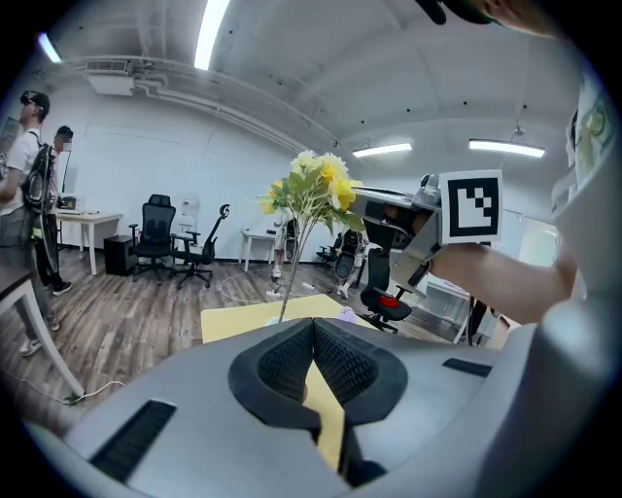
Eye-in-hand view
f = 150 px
In camera coordinates, the spot at 338,136 has a depth of 12 ft.
Measured from the camera, the spot at 262,154 sits behind the spot at 237,316 by 9 ft.
The spot at 294,133 appears at a camera distance of 11 ft.
The z-distance from the camera to the spot at 185,187 is 7 ft.
Measured from the camera, the spot at 223,234 is 10 ft away.
Between the spot at 223,234 and the spot at 430,238, the distance is 12 ft.
The real-world distance between the spot at 338,136 and the spot at 237,316 is approximately 16 ft.
